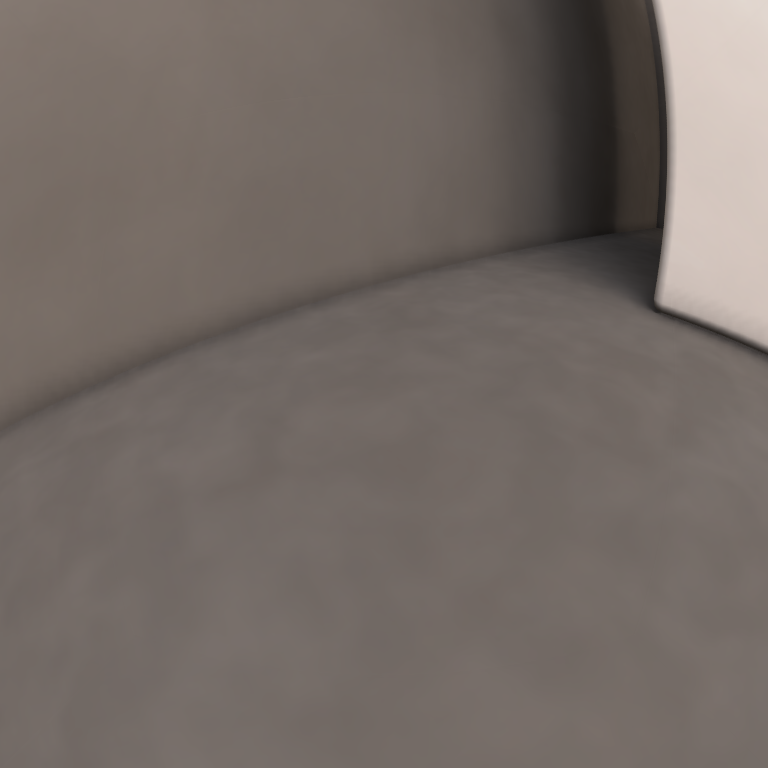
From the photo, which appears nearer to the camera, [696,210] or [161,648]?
[161,648]

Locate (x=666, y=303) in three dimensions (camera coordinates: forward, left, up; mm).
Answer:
(326, -318, 91)

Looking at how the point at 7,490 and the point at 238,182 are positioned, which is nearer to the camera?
the point at 7,490

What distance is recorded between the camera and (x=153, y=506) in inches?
6.53

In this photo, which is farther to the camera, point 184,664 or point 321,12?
point 321,12

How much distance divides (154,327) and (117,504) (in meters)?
0.22

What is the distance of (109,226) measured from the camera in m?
0.26

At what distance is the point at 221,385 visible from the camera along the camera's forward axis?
27.5 centimetres

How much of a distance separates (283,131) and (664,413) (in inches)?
16.96

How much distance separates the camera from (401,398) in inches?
9.43

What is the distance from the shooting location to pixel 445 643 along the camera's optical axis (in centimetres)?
10.5

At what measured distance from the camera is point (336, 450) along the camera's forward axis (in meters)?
0.20

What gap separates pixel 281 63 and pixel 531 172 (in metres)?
0.49

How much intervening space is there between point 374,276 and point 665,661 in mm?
474

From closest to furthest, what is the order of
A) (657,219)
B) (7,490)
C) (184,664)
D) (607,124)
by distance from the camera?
(184,664) → (7,490) → (607,124) → (657,219)

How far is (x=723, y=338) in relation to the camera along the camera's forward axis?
0.28 metres

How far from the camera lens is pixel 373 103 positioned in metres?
0.36

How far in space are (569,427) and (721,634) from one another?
14.3 cm

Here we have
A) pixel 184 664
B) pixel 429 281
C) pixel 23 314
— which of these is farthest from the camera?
pixel 429 281

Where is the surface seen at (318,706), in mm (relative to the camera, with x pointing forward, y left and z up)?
(87, 21, -104)

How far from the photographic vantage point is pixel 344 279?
44.6 cm

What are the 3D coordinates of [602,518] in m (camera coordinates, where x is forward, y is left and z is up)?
(0.140, -0.099, -0.061)

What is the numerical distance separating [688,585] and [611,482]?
0.221 feet
